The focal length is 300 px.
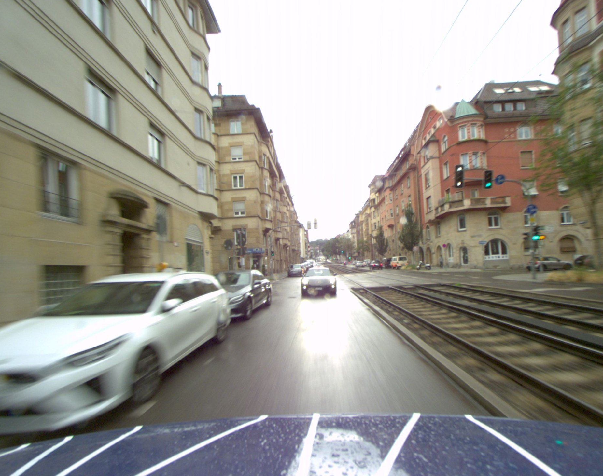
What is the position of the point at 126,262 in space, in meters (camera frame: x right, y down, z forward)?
(-6.32, 0.95, 11.17)

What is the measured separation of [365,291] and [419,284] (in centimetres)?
397

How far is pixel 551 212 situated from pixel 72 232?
140ft

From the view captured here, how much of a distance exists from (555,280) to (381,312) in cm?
1123

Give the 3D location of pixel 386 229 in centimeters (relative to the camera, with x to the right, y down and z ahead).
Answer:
(2081, -193, 7060)

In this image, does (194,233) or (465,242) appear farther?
(465,242)

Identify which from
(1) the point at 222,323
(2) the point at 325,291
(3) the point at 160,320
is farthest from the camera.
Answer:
(2) the point at 325,291

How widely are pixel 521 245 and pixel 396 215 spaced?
29.8 meters

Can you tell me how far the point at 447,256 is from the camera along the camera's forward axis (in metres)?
36.9

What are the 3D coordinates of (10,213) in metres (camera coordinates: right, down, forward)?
(-6.26, -0.49, 6.87)

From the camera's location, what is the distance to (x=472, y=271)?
97.8ft

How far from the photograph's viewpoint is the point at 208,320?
5418 millimetres

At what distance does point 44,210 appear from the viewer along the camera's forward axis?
7.98 metres

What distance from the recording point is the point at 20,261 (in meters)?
6.94

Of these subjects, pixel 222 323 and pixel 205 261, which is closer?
pixel 222 323

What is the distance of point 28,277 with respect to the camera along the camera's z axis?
7.07m

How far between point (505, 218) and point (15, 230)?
3964 cm

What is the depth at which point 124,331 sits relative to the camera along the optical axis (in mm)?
3568

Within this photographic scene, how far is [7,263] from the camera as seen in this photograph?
6.69 m

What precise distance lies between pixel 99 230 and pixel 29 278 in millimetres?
2621

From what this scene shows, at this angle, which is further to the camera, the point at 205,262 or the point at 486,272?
the point at 486,272

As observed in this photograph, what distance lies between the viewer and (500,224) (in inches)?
1309

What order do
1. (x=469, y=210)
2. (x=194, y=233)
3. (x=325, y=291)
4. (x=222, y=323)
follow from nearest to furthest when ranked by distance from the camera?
(x=222, y=323), (x=325, y=291), (x=194, y=233), (x=469, y=210)
